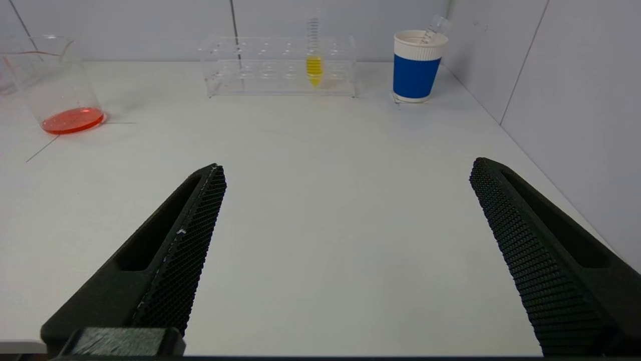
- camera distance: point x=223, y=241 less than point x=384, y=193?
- Yes.
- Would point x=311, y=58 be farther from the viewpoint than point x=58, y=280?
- Yes.
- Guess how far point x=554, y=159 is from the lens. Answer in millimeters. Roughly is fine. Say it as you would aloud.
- Three hundred fifty-two millimetres.
